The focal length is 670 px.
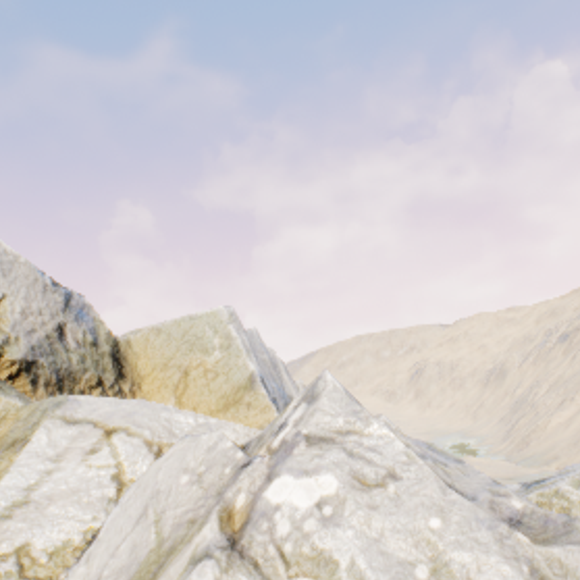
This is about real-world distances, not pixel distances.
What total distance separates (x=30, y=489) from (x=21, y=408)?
7.66ft

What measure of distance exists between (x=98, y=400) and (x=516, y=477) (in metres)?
53.0

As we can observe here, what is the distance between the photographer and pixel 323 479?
22.0 ft

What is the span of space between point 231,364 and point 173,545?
387 inches

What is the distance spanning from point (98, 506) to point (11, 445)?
7.46 ft

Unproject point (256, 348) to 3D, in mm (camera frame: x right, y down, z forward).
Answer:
(-825, 1648, 19030)

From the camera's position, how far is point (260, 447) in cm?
908

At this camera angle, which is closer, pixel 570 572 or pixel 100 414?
pixel 570 572

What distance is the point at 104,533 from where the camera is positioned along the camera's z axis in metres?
8.19

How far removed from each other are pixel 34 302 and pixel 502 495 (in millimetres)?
11574

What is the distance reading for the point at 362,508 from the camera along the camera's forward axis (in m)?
6.39

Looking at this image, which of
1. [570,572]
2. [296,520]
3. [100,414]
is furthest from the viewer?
[100,414]

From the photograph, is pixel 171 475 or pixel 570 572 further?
pixel 171 475

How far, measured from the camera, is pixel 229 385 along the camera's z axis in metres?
17.0

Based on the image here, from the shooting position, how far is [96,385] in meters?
16.0

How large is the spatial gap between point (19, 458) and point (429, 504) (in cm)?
720

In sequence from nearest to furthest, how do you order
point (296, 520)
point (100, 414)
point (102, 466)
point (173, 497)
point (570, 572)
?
point (570, 572) < point (296, 520) < point (173, 497) < point (102, 466) < point (100, 414)

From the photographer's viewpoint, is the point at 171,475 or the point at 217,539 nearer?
the point at 217,539

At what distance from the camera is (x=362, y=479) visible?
6.68 meters

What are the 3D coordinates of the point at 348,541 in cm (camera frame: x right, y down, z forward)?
(56, 225, 602)

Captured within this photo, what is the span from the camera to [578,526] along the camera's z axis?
19.4ft

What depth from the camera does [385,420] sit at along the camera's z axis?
12829 millimetres

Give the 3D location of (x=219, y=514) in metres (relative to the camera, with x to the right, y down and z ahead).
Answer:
(-0.66, 2.23, 6.81)
